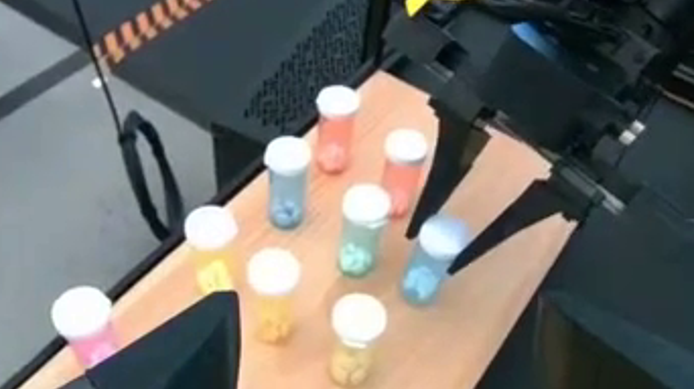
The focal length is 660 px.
Query: How far do I need to slide sideways to line up with the pink medicine bottle seen at (80, 308)?
Result: 13.4 cm left
Query: how far till the fingertips are even with the teal-blue medicine bottle seen at (445, 234)
Result: 24.1 cm
Query: Distance the end effector must still advance to draw level with the pink medicine bottle seen at (80, 308)?
Result: 18.8 cm
Query: Left or right: which way must the jaws travel to line up with the teal-blue medicine bottle seen at (445, 234)?
Result: right
